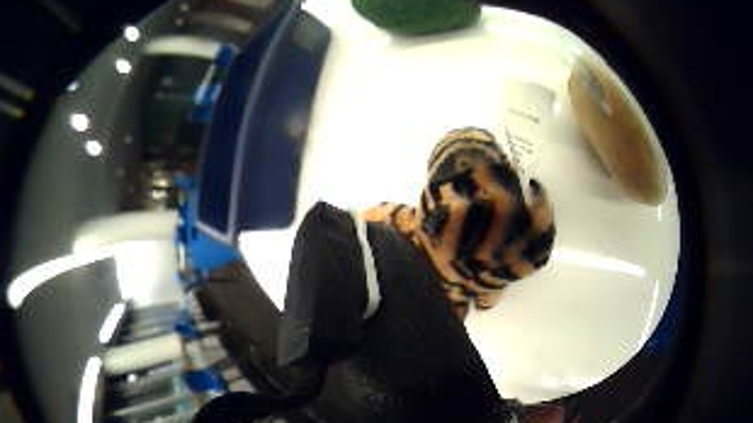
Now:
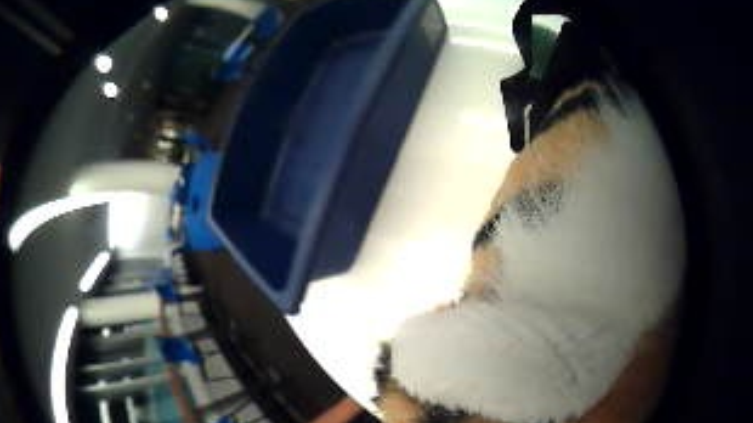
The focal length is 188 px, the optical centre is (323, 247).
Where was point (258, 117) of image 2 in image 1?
[214, 139]
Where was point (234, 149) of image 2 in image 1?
[201, 165]
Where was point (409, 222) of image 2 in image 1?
[317, 171]
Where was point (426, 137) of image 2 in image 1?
[318, 109]
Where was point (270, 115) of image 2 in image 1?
[223, 135]
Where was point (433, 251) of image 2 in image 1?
[336, 183]
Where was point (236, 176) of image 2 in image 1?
[206, 184]
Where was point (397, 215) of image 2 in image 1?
[309, 170]
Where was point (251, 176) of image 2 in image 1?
[217, 182]
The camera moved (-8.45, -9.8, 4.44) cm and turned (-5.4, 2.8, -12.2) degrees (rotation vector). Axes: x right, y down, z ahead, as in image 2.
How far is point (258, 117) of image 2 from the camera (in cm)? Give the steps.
Match in image 1: (214, 139)
Lens distortion: too large to triangulate
Depth ≈ 23.6 cm
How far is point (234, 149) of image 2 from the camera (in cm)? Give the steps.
Match in image 1: (201, 165)
Lens distortion: too large to triangulate
Depth ≈ 23.9 cm
